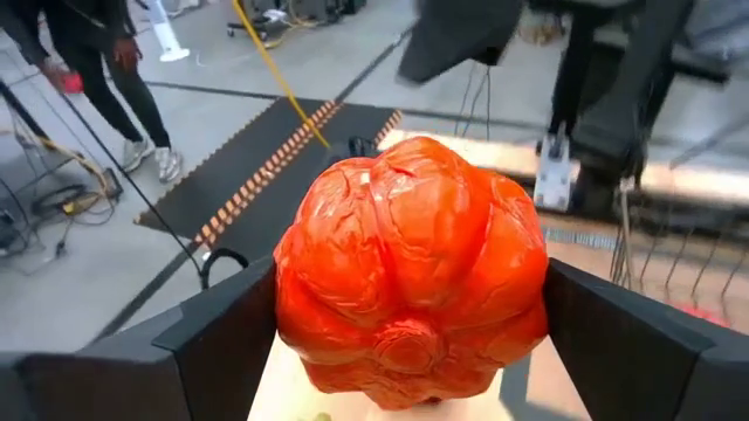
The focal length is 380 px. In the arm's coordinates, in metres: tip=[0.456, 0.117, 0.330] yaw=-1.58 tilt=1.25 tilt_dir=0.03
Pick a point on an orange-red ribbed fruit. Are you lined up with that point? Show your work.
Orange-red ribbed fruit: pixel (410, 257)
Where the gripper would land if lowered vertically: (412, 280)
Offset right in the image ≈ -0.001 m
Offset up in the image ≈ -0.017 m (measured parallel to the ground, though from here the point appears above the landing spot)
Image right, in the arm's axes = (cos(yaw), sin(yaw)) = (cos(-1.58), sin(-1.58)) = (-0.009, -1.000)
Image up, in the arm's axes = (-sin(yaw), cos(yaw)) = (1.000, -0.009)
Move = offset right × image right + offset up × image up = -0.001 × (-0.009, -1.000) + (-0.017) × (1.000, -0.009) = (-0.017, 0.001) m
Goal = tip + move = (0.456, 0.117) + (-0.017, 0.001) = (0.439, 0.118) m
Length of the move = √((-0.017)² + 0.001²) = 0.017 m
Lined up (within 0.02 m)? 0.017 < 0.02, so yes
